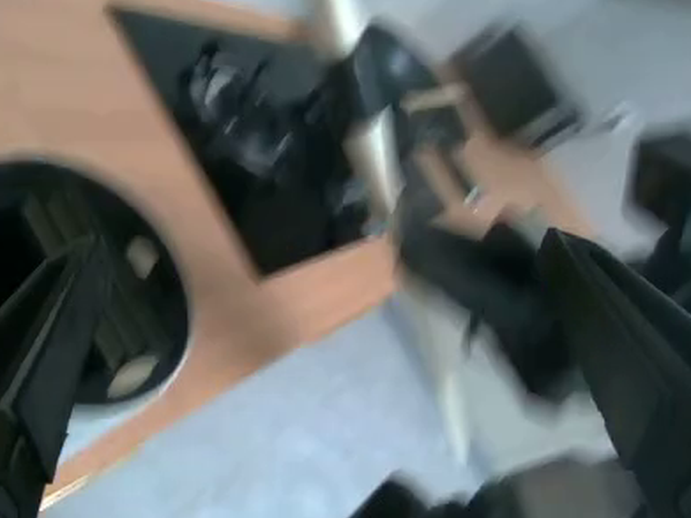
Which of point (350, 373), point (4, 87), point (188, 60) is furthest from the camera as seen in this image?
point (350, 373)

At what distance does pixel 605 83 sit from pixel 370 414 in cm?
147.8

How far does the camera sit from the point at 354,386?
2.070m

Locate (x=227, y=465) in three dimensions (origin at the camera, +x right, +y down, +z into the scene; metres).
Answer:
(-0.321, 0.556, 1.497)

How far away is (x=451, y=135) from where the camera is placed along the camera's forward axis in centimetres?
106.8

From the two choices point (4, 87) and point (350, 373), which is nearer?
point (4, 87)

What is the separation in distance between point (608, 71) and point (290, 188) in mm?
1787

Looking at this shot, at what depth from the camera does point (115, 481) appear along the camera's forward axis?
3.987 ft

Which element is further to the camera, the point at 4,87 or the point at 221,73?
the point at 221,73

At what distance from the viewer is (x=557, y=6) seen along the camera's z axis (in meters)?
2.007

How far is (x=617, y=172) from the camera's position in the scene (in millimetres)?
2228

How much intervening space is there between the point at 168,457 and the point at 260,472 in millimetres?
318

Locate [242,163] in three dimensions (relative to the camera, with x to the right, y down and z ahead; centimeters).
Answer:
(-14.2, -13.0, 77.8)

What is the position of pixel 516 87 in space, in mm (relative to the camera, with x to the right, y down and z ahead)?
(521, -528, 1846)

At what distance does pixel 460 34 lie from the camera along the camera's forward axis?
5.866ft

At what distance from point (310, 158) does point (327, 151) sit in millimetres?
62

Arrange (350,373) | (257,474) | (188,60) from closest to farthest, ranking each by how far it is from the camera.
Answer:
(188,60), (257,474), (350,373)

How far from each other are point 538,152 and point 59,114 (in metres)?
1.870

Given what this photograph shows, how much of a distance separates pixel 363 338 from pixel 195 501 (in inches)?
38.53

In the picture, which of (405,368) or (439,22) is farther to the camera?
(405,368)

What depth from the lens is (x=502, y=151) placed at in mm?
1894

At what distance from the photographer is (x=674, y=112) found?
2.120m

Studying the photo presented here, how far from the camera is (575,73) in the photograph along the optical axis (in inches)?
87.62
